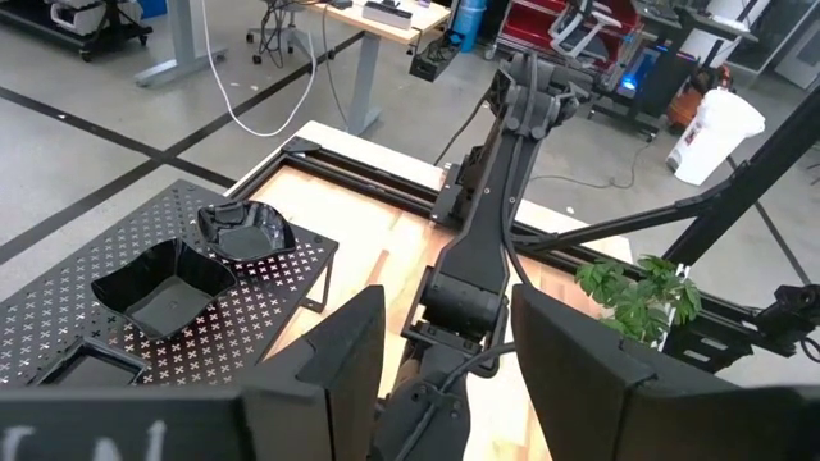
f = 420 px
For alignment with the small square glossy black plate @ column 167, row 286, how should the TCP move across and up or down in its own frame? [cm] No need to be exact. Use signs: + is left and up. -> [+25, -12]
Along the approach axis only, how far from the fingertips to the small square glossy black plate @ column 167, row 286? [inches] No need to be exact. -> 10
